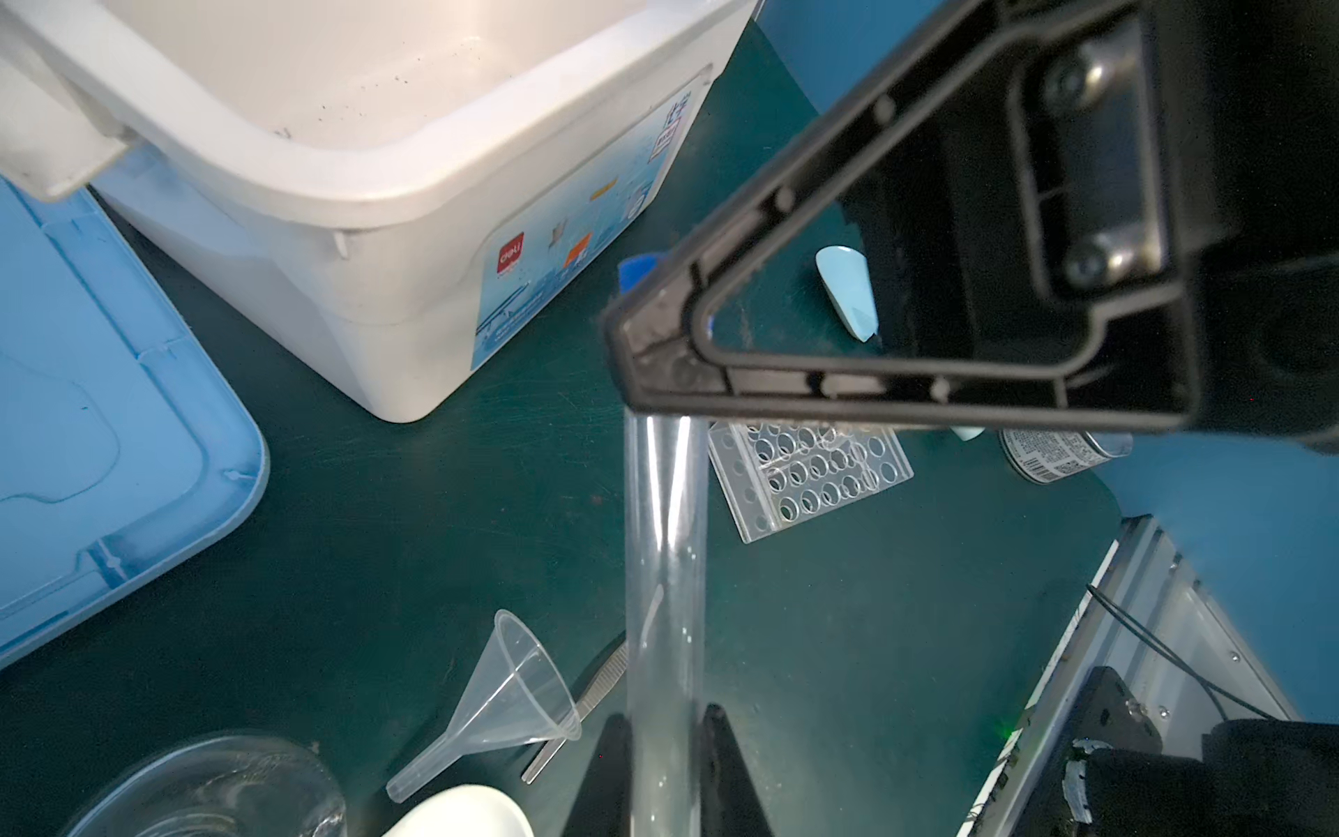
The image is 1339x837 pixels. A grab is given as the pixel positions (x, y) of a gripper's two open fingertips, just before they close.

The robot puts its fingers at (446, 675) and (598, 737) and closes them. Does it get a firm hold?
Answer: Yes

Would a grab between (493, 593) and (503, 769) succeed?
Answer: Yes

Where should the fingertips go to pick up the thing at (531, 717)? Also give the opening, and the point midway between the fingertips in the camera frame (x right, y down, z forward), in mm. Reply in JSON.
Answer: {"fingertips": [[477, 591], [528, 776]], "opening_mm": 81, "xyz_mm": [-75, 101, 221]}

